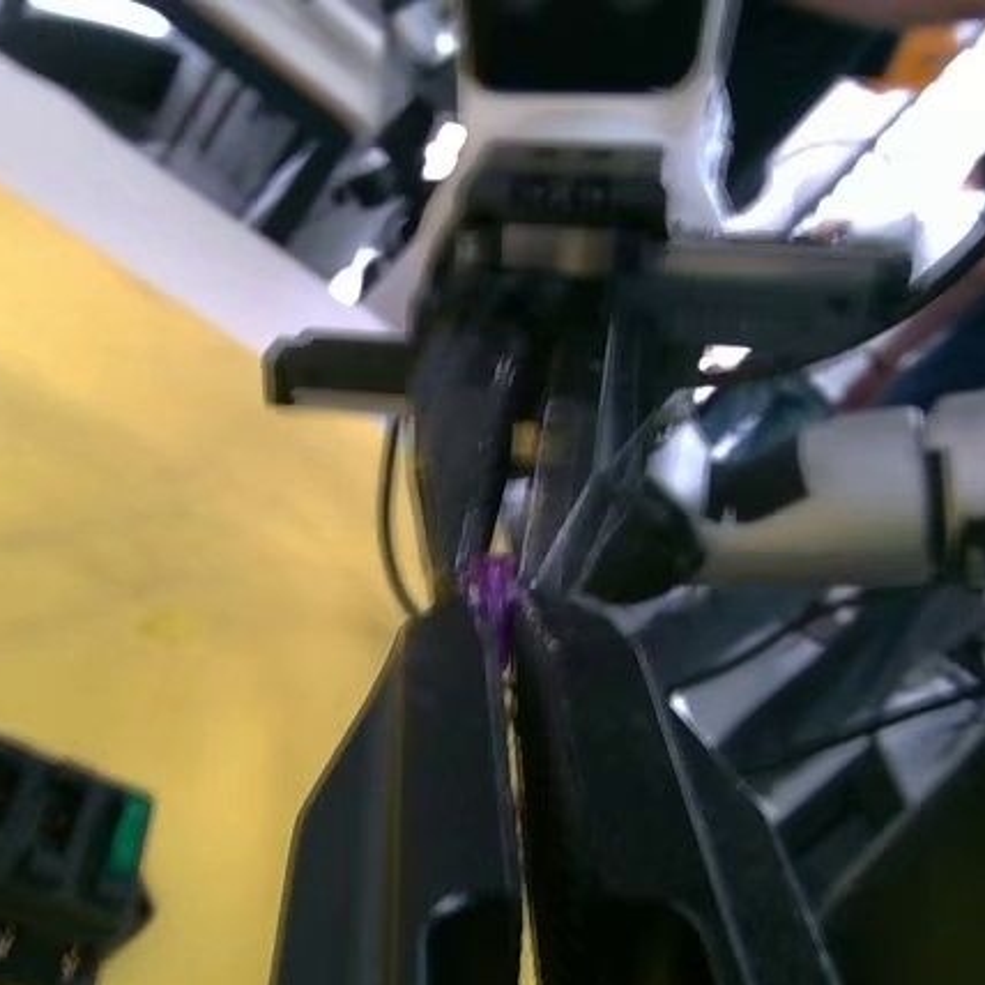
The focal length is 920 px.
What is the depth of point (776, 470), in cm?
37.9
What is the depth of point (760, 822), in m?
0.064
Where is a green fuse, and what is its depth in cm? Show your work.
Location: (125, 850)
Edges: (119, 878), (138, 797)
Size in pixels = sqrt((138 - 119)^2 + (878 - 797)^2) = 83 px
Actual size: about 2.0 cm
Distance from the camera = focal length * actual size / size in pixels = 920 * 2.0 / 83 = 22.2 cm
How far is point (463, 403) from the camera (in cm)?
15.7
